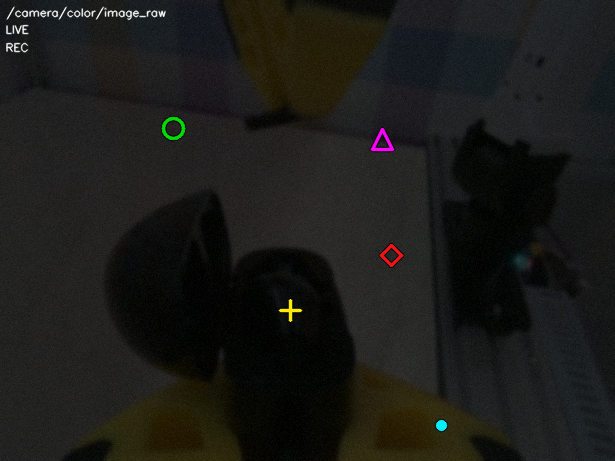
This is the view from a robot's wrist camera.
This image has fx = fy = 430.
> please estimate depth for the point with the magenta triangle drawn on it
756 millimeters
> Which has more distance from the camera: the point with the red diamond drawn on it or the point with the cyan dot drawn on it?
the point with the red diamond drawn on it
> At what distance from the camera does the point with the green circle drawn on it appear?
675 millimeters
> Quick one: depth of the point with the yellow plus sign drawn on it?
61 millimeters
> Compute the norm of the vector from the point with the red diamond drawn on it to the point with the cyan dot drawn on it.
419 millimeters
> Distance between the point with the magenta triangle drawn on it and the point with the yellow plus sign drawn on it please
728 millimeters
